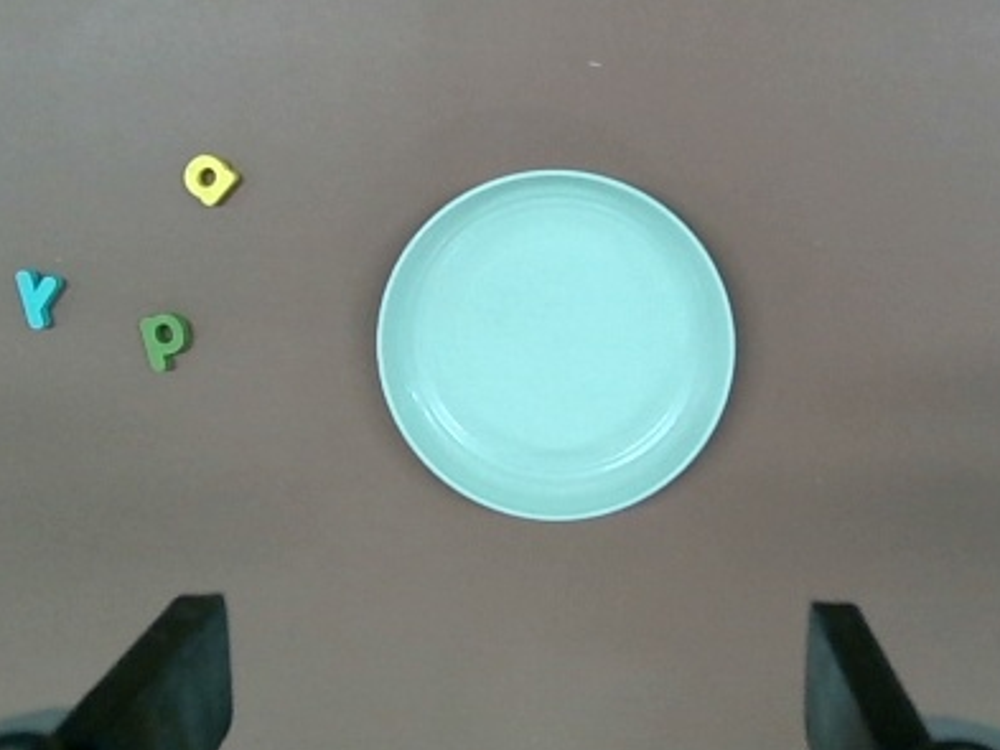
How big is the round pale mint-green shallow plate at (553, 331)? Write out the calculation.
Actual size ≈ 19.9 cm
Edge pixels: (377, 345), (734, 345)
Apparent size = 734 - 377 = 357 px
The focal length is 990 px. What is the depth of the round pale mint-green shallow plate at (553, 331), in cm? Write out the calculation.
Distance = focal length · actual size / apparent size = 990 · 19.9 / 357 = 55.2 cm
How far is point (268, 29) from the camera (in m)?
0.55
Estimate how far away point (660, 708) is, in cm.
60.0
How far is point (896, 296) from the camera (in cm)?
56.3
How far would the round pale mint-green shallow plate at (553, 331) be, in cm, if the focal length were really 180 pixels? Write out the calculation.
Distance = focal length · actual size / apparent size = 180 · 19.9 / 357 = 10.0 cm
